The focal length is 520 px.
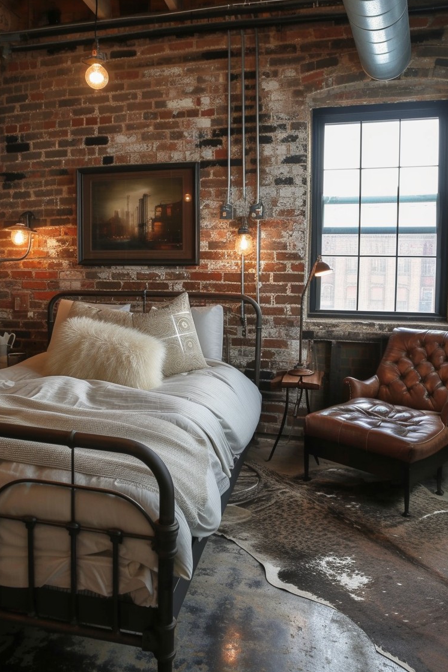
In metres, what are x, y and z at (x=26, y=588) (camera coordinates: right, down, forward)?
(-0.58, 0.74, 1.53)

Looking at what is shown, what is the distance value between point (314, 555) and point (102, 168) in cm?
314

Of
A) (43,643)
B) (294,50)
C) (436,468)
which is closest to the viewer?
(43,643)

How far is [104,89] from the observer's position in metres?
4.01

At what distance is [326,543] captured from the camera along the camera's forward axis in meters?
2.50

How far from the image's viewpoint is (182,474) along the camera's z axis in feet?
5.60

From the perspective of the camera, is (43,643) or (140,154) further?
(140,154)

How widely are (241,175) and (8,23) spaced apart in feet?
7.58

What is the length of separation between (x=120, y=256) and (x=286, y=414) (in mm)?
1771

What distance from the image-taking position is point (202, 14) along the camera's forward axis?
3.66 m

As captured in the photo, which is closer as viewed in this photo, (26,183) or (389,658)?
(389,658)

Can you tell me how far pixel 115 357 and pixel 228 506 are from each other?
3.34 feet

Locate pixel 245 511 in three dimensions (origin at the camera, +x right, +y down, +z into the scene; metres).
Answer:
(0.11, 0.94, 2.82)

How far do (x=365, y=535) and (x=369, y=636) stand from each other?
0.72m

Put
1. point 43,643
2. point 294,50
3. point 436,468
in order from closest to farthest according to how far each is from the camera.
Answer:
1. point 43,643
2. point 436,468
3. point 294,50

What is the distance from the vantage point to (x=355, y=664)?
175 centimetres

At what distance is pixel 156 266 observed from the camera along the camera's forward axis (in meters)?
4.03

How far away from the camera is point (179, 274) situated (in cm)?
399

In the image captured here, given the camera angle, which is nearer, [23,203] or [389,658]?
[389,658]

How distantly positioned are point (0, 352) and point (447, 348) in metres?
3.31

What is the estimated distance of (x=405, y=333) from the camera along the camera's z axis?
3.53 m

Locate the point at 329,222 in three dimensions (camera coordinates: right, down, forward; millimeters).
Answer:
(806, -866, 3931)

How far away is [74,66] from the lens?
4019mm
